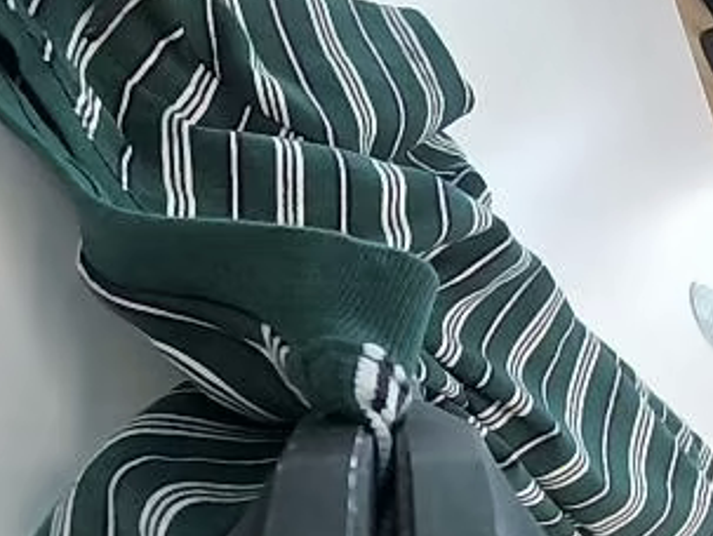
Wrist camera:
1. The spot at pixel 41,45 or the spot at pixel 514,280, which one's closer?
The spot at pixel 41,45
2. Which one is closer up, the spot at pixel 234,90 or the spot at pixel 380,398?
The spot at pixel 380,398
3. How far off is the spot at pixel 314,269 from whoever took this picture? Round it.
Roughly 11 cm
